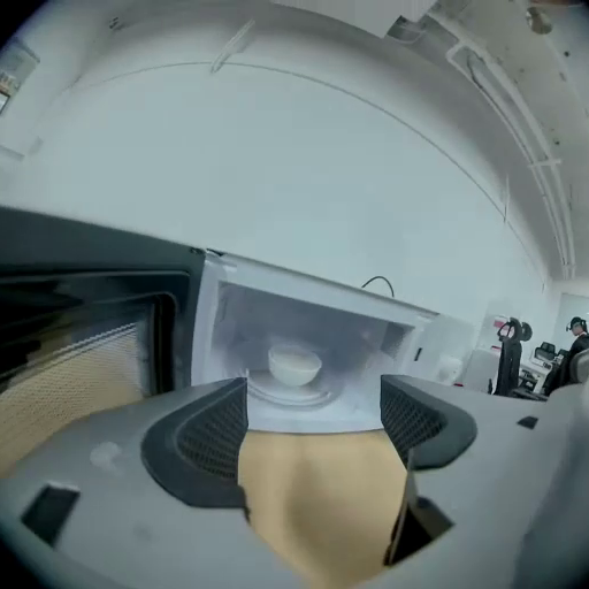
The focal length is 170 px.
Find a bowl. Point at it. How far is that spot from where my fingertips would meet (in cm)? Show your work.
Where the fingertips would meet: pixel (325, 372), depth ~ 11.0 cm
Bowl: pixel (293, 366), depth ~ 25.9 cm
Ahead = object depth - fingertip depth = 25.9 - 11.0 = 14.9 cm
Right of the fingertips ~ -3.8 cm
Down from the fingertips ~ 6.2 cm
Total distance = sqrt(ahead**2 + right**2 + down**2) = sqrt(14.9**2 + (-3.8)**2 + 6.2**2) = 16.6 cm
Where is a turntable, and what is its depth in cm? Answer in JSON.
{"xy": [288, 395], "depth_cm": 24.6}
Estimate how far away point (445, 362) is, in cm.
21.9
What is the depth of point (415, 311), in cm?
22.5
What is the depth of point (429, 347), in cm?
23.4
